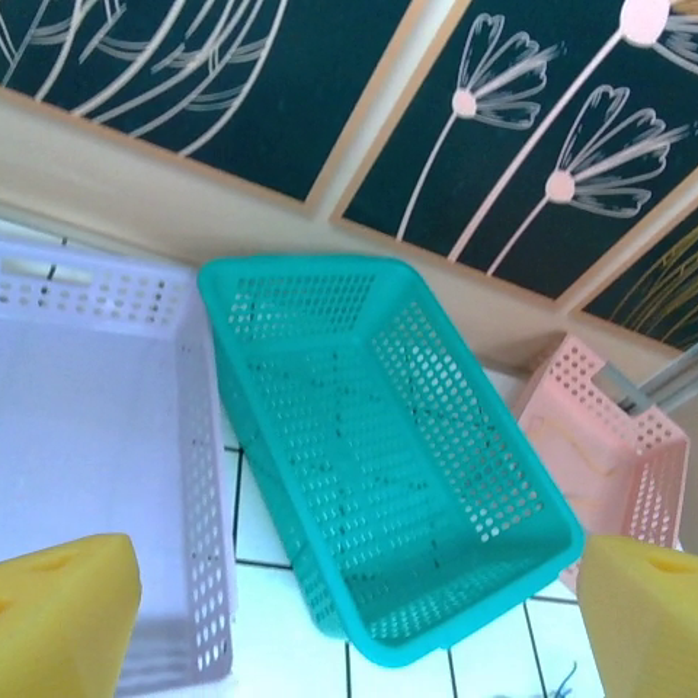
> From this view, does the teal basket at (422, 519) appear narrower than 23 cm? Reply YES or NO.
NO.
> When the pink basket at (617, 464) is moved to the teal basket at (422, 519), does it go right or left in the photo?
Left.
